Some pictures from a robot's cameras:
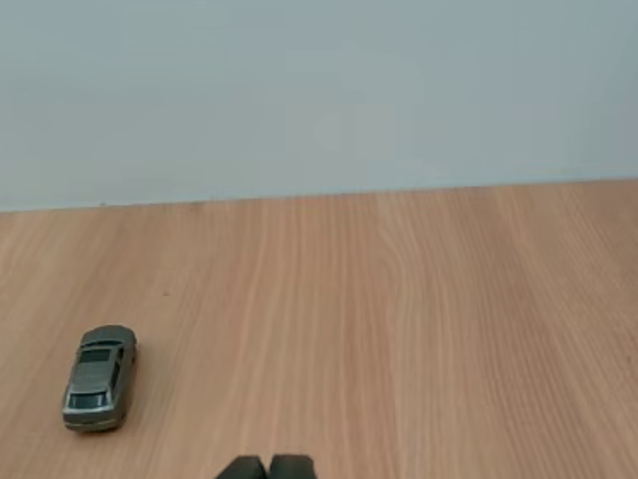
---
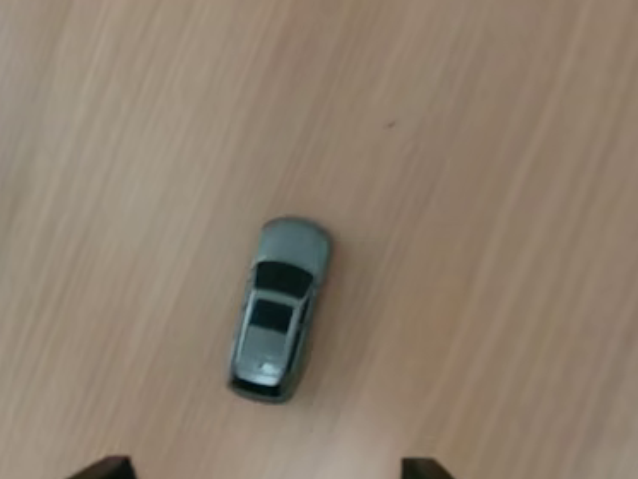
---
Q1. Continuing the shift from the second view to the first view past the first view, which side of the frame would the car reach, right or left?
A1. Left

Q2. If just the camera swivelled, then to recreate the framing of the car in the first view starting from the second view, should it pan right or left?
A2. Right

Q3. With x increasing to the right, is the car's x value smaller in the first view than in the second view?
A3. Yes

